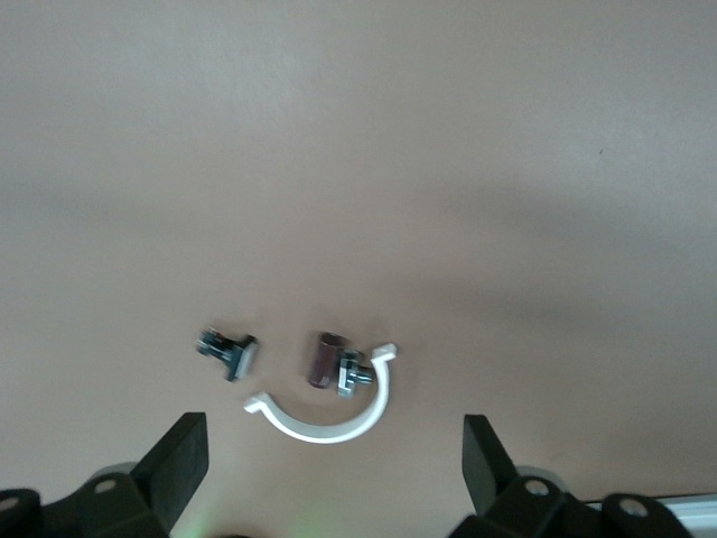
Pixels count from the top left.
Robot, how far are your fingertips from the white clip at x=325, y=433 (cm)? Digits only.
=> 41.6
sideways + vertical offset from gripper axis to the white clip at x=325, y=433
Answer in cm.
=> left by 3.7 / down by 17.5
